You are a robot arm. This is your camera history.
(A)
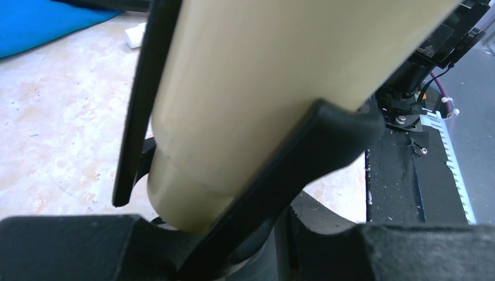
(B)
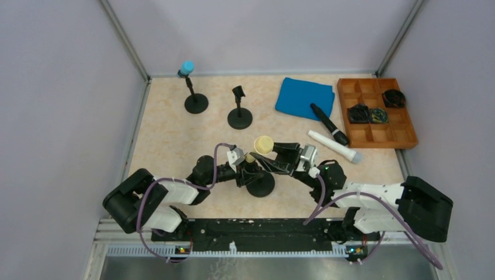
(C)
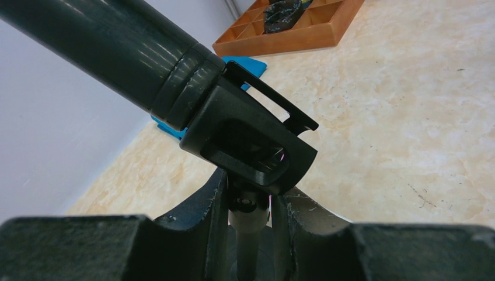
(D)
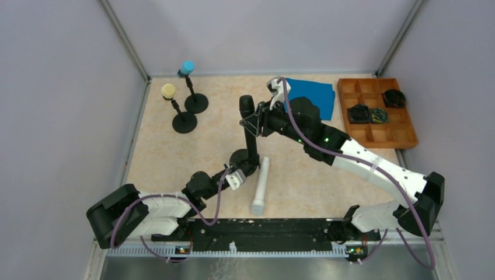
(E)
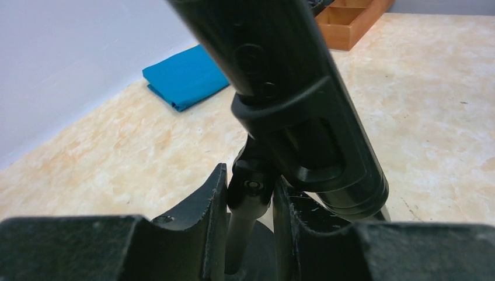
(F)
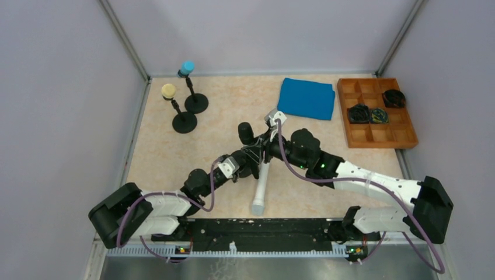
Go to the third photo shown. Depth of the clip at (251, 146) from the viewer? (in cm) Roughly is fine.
Somewhere near 10 cm.
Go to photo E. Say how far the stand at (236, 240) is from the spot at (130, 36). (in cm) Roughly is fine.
Straight line: 63 cm.
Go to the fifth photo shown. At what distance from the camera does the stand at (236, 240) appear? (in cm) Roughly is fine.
The stand at (236, 240) sits about 14 cm away.
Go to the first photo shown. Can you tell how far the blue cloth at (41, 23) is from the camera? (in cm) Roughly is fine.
The camera is 33 cm from the blue cloth at (41, 23).
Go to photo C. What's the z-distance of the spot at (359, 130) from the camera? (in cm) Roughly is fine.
Around 33 cm.
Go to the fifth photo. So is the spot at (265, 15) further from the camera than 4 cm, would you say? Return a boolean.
true
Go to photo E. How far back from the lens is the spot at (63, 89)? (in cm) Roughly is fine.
Close to 53 cm.
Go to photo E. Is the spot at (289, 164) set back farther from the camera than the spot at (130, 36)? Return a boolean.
false
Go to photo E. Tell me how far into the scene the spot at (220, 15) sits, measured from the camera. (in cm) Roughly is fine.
About 7 cm from the camera.
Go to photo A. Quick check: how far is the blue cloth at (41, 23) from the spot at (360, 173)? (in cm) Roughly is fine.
About 46 cm, straight-line.
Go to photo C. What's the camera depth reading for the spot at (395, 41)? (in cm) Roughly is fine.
Approximately 42 cm.
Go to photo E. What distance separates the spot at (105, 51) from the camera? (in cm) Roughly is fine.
Roughly 57 cm from the viewpoint.
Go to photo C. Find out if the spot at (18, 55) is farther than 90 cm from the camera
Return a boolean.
false
